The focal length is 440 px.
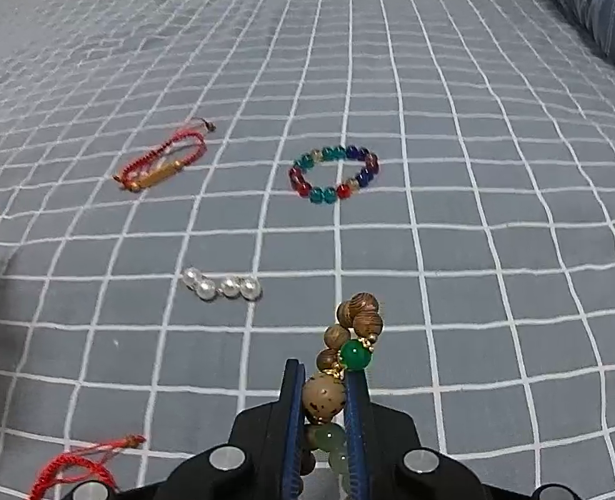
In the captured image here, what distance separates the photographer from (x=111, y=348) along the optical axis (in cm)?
23.5

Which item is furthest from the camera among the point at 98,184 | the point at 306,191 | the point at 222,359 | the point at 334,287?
the point at 98,184

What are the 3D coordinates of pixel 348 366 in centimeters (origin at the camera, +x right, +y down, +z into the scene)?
(1.0, 2.9, 10.7)

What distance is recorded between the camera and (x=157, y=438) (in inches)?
7.90

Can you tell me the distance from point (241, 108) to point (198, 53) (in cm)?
18.3

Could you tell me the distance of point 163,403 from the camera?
0.700 feet

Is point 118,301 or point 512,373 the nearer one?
point 512,373

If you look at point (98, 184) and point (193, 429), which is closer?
point (193, 429)

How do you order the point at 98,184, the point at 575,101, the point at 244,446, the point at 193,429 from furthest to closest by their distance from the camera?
the point at 575,101 > the point at 98,184 > the point at 193,429 > the point at 244,446

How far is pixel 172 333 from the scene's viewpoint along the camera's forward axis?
9.46 inches

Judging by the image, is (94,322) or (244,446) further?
(94,322)

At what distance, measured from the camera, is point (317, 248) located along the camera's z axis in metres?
0.275

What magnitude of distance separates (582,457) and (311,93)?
1.254ft

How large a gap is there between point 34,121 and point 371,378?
1.592ft

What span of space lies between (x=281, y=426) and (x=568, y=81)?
52.3cm

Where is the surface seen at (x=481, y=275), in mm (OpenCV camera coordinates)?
(106, 15, 253)

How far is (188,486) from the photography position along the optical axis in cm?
6.5

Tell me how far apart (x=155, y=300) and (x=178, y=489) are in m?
0.205

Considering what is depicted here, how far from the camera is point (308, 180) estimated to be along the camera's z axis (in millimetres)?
320

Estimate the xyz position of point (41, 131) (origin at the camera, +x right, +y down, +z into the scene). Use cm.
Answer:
(-30.3, -13.6, 42.3)

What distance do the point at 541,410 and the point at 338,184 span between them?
204 millimetres

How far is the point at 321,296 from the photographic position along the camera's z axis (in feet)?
0.826

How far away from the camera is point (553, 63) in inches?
18.40
